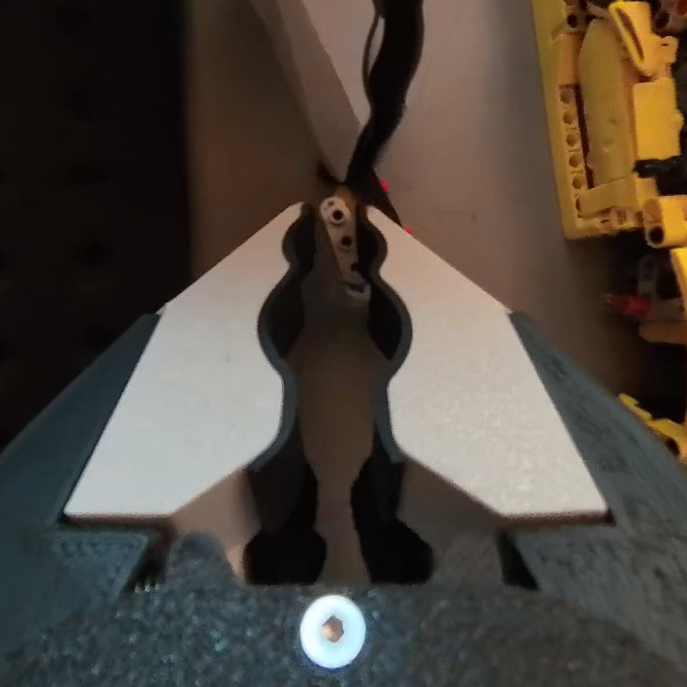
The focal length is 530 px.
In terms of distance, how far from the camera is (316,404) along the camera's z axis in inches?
6.80

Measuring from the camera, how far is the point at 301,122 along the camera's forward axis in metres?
0.165

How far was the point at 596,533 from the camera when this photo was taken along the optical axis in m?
0.066

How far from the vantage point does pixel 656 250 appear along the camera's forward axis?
0.604 feet

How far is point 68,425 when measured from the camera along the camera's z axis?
7.7cm

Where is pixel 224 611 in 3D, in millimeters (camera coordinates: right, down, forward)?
(-11, 25, 55)

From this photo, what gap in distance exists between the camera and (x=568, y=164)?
0.598 feet

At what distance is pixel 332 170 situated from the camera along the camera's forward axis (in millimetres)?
148

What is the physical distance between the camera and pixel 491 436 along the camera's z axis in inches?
2.97

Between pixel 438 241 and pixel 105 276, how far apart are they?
10.7 centimetres

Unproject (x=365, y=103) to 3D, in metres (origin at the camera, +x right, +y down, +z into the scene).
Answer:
(0.006, -0.062, 0.126)

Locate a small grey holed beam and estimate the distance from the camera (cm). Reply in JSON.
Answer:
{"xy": [343, 238], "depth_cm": 14.2}
